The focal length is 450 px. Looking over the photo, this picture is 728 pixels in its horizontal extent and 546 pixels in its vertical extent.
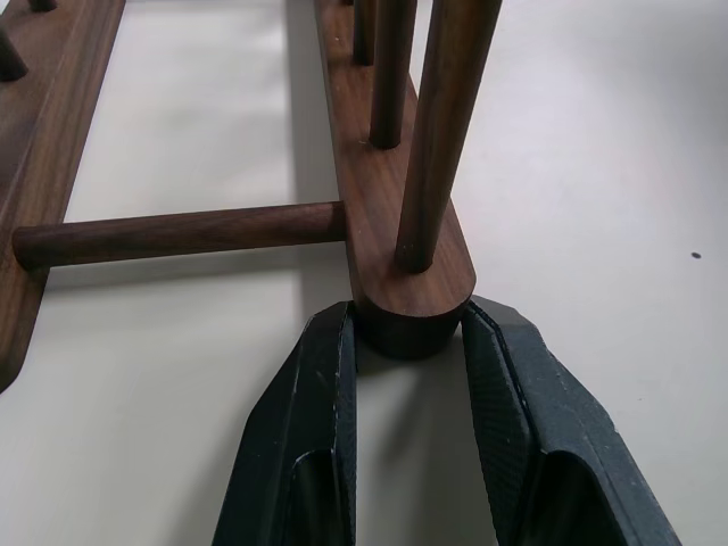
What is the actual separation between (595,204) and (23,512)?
16.0 centimetres

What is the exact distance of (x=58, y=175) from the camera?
12.6 centimetres

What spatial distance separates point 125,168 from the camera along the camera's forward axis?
5.50 inches

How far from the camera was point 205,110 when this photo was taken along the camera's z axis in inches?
6.18

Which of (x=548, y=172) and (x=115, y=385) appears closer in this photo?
(x=115, y=385)

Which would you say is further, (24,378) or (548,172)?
(548,172)

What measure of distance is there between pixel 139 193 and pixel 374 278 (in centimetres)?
8.6

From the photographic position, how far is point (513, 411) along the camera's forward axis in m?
0.064

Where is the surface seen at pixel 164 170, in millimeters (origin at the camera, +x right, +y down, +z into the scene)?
(-62, -32, 139)

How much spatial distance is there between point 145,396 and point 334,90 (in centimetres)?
9.0

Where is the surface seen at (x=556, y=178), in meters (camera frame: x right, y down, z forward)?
(0.061, -0.030, 0.143)

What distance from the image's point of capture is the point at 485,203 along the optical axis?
0.136m

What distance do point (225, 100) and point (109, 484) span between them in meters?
0.126

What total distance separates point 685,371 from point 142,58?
20.7cm

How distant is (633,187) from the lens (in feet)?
0.468

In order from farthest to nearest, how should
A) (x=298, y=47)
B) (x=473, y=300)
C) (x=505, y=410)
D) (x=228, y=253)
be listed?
(x=298, y=47), (x=228, y=253), (x=473, y=300), (x=505, y=410)

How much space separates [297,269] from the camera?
11.9 centimetres

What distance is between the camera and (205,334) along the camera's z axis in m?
0.108

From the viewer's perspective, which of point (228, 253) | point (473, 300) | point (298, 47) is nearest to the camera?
point (473, 300)

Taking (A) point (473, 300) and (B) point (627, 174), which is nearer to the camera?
(A) point (473, 300)

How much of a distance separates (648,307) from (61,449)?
0.141m

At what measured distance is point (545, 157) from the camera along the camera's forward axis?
0.487 ft

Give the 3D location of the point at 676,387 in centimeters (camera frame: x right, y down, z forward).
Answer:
(7.3, 2.7, 10.4)
